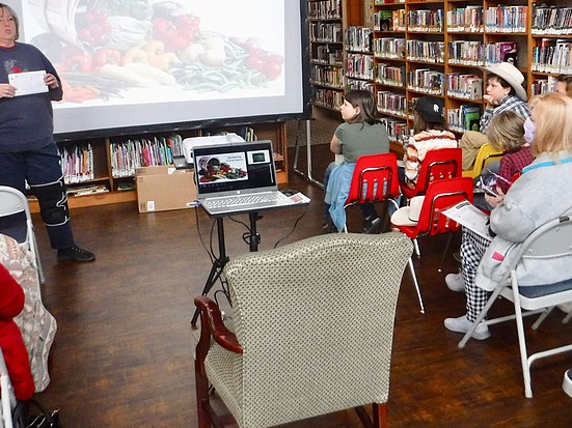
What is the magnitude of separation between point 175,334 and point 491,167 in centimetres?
201

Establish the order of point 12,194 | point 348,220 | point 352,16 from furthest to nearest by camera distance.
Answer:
point 352,16 → point 348,220 → point 12,194

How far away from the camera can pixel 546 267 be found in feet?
10.2

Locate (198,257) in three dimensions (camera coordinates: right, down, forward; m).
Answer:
(-0.61, 0.31, 5.19)

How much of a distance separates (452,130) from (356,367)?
19.4 ft

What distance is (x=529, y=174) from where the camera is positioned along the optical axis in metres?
3.06

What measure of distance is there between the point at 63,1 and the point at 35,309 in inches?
159

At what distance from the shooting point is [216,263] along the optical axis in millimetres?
3957

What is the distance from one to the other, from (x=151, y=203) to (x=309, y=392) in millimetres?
4443

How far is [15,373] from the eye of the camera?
7.70 feet

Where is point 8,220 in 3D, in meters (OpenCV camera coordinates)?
(-1.57, 0.03, 4.21)

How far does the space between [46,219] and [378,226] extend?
2.35 m

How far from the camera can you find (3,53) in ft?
15.7

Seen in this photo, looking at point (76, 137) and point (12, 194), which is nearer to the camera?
point (12, 194)

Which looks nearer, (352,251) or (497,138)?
(352,251)

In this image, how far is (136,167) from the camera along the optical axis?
6.84 metres

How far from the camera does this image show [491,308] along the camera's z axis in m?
3.98

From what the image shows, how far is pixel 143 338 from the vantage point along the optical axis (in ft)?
12.8

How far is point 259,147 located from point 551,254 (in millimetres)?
1593

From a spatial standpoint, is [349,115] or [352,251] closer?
[352,251]

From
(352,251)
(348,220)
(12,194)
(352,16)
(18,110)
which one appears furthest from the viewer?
(352,16)

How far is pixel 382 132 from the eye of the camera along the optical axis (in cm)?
501

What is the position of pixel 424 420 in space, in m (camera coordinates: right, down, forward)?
(0.56, 0.83, 2.95)
